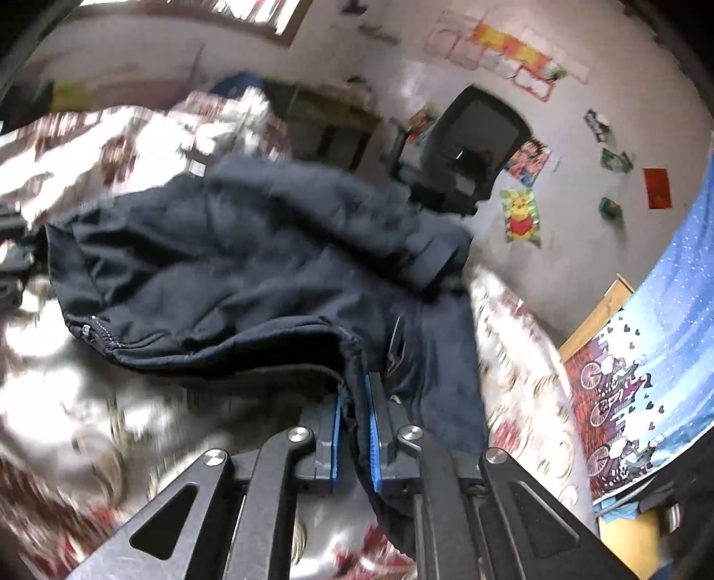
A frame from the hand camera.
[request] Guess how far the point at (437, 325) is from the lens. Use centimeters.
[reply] I'd say 31.6 cm.
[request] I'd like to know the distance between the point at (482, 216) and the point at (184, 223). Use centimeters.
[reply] I'd say 191.3 cm.
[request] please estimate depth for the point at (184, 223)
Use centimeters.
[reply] Approximately 24.7 cm.
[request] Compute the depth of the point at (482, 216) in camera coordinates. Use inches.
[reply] Somewhere near 67.1 in.
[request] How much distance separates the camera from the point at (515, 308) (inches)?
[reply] Maybe 16.9 in.
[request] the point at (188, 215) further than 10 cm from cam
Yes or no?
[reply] Yes.
